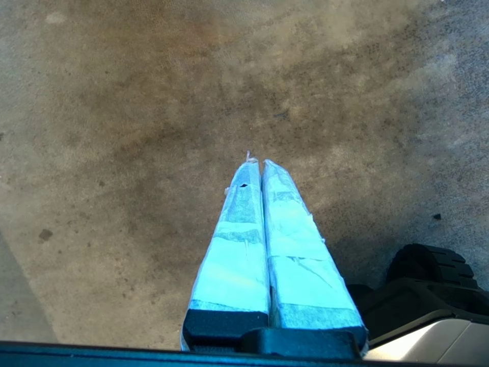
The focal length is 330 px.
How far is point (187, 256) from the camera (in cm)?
57.0
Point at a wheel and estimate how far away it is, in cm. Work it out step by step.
Location: (424, 263)
Endpoints: (391, 262), (470, 267)
Span in pixels = sqrt((470 - 391)^2 + (267 - 262)^2) = 79 px
Physical span: about 11.7 cm
Depth = focal length * physical span / span in pixels = 330 * 11.7 / 79 = 48.9 cm
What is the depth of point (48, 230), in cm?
56.2
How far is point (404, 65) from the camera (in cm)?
49.8
